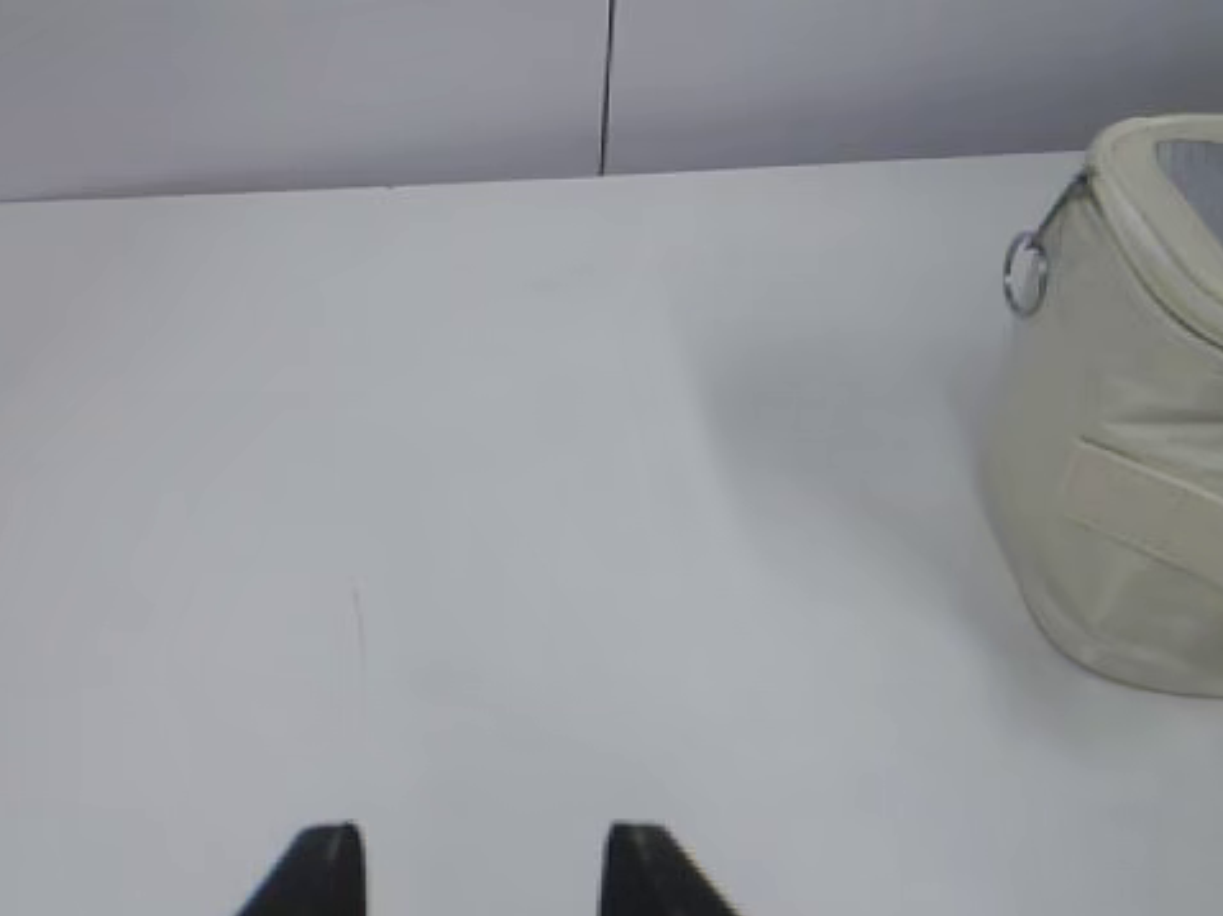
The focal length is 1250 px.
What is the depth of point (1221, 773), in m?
0.427
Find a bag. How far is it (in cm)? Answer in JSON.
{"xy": [1129, 433], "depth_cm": 40.4}
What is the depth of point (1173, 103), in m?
0.759
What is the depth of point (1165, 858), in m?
0.405
